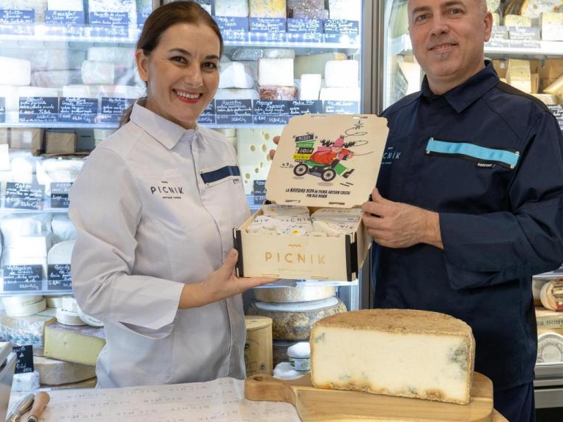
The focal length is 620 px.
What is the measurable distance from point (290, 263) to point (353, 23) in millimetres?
1507

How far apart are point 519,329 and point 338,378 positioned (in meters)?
0.53

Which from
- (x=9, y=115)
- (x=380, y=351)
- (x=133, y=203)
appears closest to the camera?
(x=380, y=351)

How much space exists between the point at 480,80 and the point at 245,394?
0.95 metres

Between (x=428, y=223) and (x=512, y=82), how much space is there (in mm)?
1528

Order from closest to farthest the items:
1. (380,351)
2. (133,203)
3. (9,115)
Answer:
(380,351), (133,203), (9,115)

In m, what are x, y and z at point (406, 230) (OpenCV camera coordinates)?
(0.28, 0.04, 1.38)

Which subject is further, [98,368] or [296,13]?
[296,13]

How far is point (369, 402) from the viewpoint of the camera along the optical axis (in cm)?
117

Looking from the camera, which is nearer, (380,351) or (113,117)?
(380,351)

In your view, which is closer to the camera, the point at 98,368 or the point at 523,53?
the point at 98,368

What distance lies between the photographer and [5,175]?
251 centimetres

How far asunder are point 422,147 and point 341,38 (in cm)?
107

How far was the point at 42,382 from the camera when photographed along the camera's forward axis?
2537mm

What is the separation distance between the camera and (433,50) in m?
1.53

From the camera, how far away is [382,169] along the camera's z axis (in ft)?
5.47

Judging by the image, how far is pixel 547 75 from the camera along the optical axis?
2677 mm

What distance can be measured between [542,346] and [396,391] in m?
1.75

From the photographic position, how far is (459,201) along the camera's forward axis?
147 cm

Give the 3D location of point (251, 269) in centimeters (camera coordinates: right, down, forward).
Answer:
(-6, 12, 132)

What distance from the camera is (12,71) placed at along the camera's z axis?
2.49 metres

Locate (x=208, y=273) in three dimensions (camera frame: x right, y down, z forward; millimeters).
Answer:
(-177, 153, 1516)

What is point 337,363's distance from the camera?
1.22 m
